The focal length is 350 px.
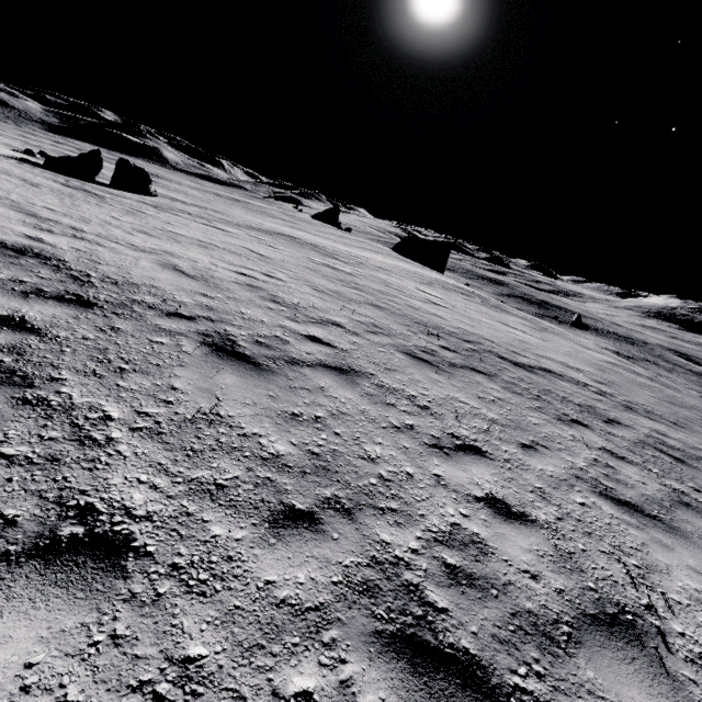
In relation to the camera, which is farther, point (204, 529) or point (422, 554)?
point (422, 554)

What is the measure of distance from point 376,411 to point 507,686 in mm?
2974

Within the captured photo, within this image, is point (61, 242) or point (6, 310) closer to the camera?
point (6, 310)

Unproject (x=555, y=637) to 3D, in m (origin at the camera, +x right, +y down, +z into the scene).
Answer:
(1.49, 2.09, 2.56)

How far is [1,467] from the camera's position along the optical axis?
2.37 meters

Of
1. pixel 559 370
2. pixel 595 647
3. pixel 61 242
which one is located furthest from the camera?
pixel 559 370

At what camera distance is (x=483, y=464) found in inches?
175

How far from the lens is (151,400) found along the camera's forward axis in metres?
3.52

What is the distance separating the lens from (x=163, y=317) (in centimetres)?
538

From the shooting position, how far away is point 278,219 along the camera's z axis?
5669 centimetres

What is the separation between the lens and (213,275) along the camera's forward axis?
27.4 ft

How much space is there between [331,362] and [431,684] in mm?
4270

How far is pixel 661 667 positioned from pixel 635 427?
25.0 ft

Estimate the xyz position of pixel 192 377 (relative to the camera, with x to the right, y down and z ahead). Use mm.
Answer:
(-1859, 315, 4117)

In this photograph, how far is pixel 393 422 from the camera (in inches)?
183

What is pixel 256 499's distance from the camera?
9.26 feet

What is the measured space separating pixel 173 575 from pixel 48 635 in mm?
574

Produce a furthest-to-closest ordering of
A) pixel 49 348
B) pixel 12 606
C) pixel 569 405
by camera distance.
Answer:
pixel 569 405
pixel 49 348
pixel 12 606

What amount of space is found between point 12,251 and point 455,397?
793cm

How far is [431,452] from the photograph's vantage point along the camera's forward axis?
4.30 m

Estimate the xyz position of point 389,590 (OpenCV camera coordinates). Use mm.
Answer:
(275, 1690, 2475)

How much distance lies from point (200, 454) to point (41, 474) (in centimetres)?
105
